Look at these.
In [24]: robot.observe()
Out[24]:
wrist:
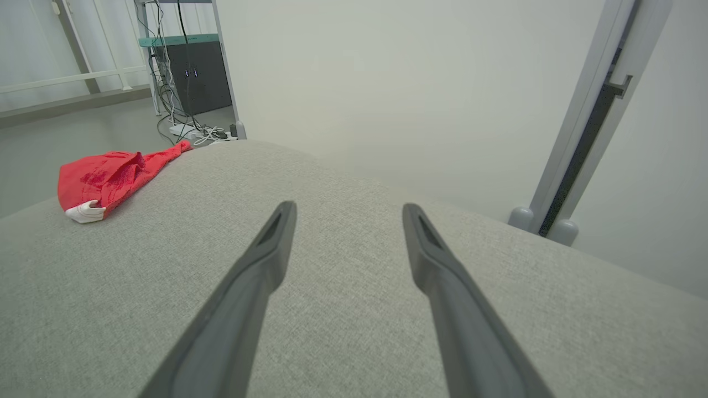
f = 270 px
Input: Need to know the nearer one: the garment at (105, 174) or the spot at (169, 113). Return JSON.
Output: {"estimate": "garment at (105, 174)"}
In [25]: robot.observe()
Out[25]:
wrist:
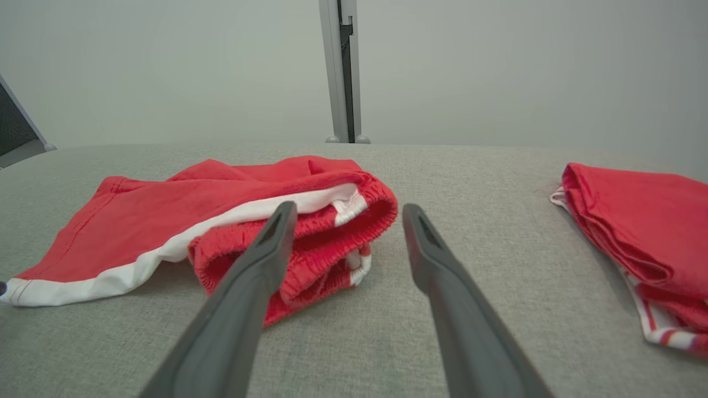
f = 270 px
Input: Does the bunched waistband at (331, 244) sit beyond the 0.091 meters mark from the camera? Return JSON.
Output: {"estimate": true}
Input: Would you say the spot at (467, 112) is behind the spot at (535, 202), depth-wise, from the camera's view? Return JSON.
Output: {"estimate": true}
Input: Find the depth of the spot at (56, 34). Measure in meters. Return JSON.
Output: {"estimate_m": 0.625}
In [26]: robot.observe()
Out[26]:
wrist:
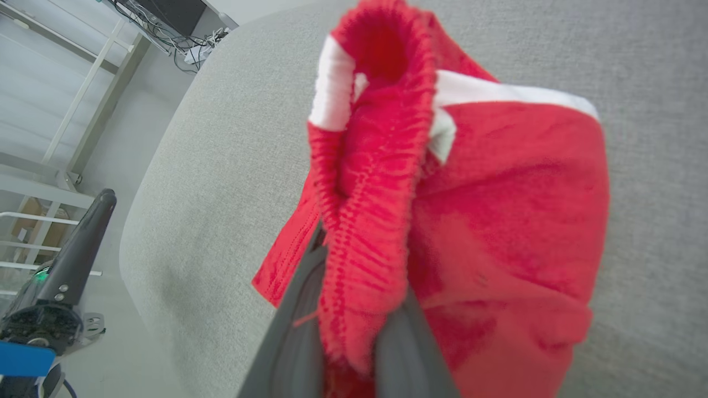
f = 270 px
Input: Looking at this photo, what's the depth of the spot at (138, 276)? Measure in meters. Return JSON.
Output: {"estimate_m": 0.360}
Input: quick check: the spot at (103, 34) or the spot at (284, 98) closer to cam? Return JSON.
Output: {"estimate": "spot at (284, 98)"}
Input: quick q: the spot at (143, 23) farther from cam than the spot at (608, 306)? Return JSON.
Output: {"estimate": true}
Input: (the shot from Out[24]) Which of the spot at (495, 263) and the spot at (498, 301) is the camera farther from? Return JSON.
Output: {"estimate": "spot at (495, 263)"}
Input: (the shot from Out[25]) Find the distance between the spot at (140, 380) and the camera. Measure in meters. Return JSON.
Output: {"estimate_m": 0.143}
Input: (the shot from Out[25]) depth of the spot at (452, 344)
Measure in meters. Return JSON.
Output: {"estimate_m": 0.062}
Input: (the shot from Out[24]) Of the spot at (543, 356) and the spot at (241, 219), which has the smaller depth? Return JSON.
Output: {"estimate": "spot at (543, 356)"}
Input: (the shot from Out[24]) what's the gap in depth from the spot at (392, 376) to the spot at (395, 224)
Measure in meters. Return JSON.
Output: {"estimate_m": 0.136}
